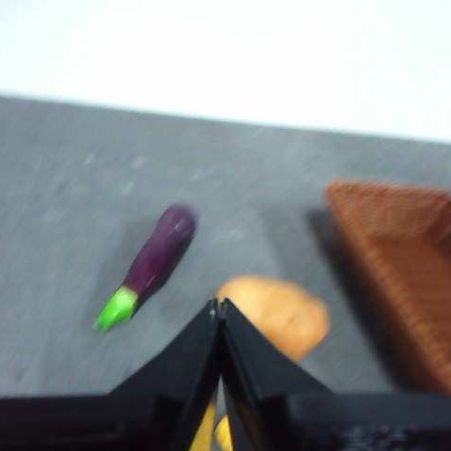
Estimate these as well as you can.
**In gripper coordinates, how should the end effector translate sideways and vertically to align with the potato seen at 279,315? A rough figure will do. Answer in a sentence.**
The sideways and vertical offset from the gripper's axis to the potato seen at 279,315 is 45 millimetres right and 103 millimetres down.

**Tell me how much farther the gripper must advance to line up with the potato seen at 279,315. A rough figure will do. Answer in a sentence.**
The forward offset of the potato seen at 279,315 from the gripper's fingertips along the gripper's pointing direction is 162 millimetres.

